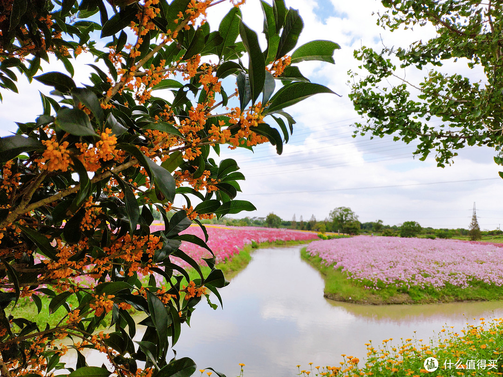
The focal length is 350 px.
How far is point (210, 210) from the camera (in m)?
0.505
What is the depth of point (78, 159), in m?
0.412
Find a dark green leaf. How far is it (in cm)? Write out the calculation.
Location: (253, 61)
Endpoints: (243, 23), (254, 102)
Size in the image = √((254 − 243)² + (102 − 23)²) = 80 px
Physical size ≈ 9.7 cm
Distance = focal length × physical size ÷ size in the image = 350 × 9.7 ÷ 80 = 42.4 cm
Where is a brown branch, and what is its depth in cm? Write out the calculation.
Location: (143, 62)
Endpoints: (105, 100), (187, 18)
Size in the image = √((187 − 105)² + (100 − 18)²) = 116 px
Physical size ≈ 14.9 cm
Distance = focal length × physical size ÷ size in the image = 350 × 14.9 ÷ 116 = 45.0 cm
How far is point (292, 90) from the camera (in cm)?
42.6
